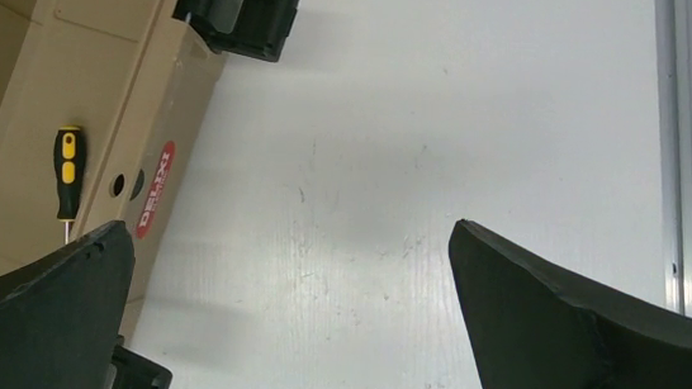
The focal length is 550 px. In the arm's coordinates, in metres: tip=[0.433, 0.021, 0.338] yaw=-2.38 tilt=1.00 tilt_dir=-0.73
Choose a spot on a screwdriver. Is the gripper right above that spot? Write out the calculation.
Screwdriver: at (70, 147)
Going straight down, the gripper lands at: (344, 231)
Gap right in the image ≈ -0.236 m
Gap up in the image ≈ 0.073 m
Image right, in the arm's axes = (cos(yaw), sin(yaw)) = (cos(-2.38), sin(-2.38)) = (-0.724, -0.690)
Image up, in the arm's axes = (-sin(yaw), cos(yaw)) = (0.690, -0.724)
Move = gap right · image right + gap up · image up = -0.236 · (-0.724, -0.690) + 0.073 · (0.690, -0.724) = (0.221, 0.110) m
Goal = tip + move = (0.433, 0.021) + (0.221, 0.110) = (0.654, 0.131) m
Length of the move = √(0.221² + 0.110²) = 0.247 m
Lined up (within 0.02 m)? 0.247 ≥ 0.02, so no
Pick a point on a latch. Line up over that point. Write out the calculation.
Latch: at (238, 9)
Going straight down, the gripper lands at: (344, 231)
Gap right in the image ≈ -0.062 m
Gap up in the image ≈ 0.145 m
Image right, in the arm's axes = (cos(yaw), sin(yaw)) = (cos(-2.38), sin(-2.38)) = (-0.724, -0.690)
Image up, in the arm's axes = (-sin(yaw), cos(yaw)) = (0.690, -0.724)
Move = gap right · image right + gap up · image up = -0.062 · (-0.724, -0.690) + 0.145 · (0.690, -0.724) = (0.145, -0.062) m
Goal = tip + move = (0.433, 0.021) + (0.145, -0.062) = (0.578, -0.041) m
Length of the move = √(0.145² + (-0.062)²) = 0.158 m
Lined up to begin with (within 0.02 m)? 0.158 ≥ 0.02, so no
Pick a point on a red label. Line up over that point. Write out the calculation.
Red label: at (167, 164)
Going straight down, the gripper lands at: (344, 231)
Gap right in the image ≈ -0.136 m
Gap up in the image ≈ 0.053 m
Image right, in the arm's axes = (cos(yaw), sin(yaw)) = (cos(-2.38), sin(-2.38)) = (-0.724, -0.690)
Image up, in the arm's axes = (-sin(yaw), cos(yaw)) = (0.690, -0.724)
Move = gap right · image right + gap up · image up = -0.136 · (-0.724, -0.690) + 0.053 · (0.690, -0.724) = (0.135, 0.055) m
Goal = tip + move = (0.433, 0.021) + (0.135, 0.055) = (0.568, 0.076) m
Length of the move = √(0.135² + 0.055²) = 0.146 m
Lined up to begin with (within 0.02 m)? 0.146 ≥ 0.02, so no
